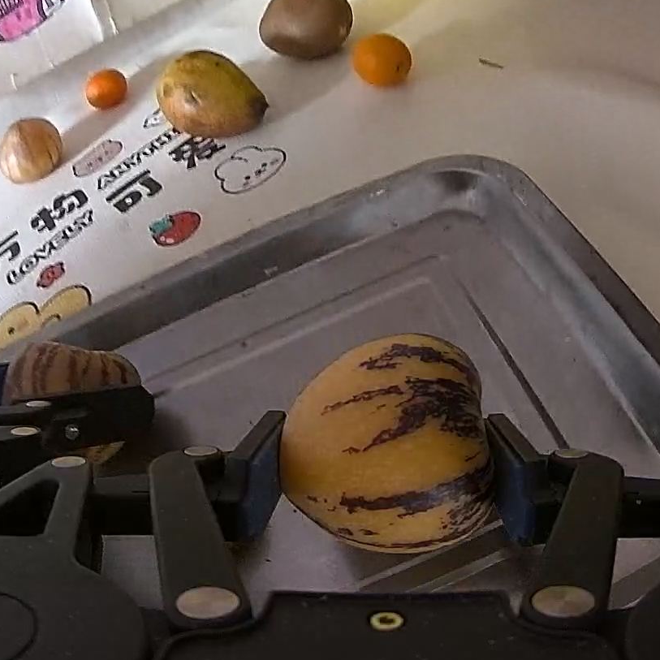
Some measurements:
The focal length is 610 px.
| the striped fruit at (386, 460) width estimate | 4.1cm |
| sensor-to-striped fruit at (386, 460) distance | 10.9cm |
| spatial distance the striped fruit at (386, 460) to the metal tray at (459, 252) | 14.7cm |
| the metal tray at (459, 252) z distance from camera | 24.6cm |
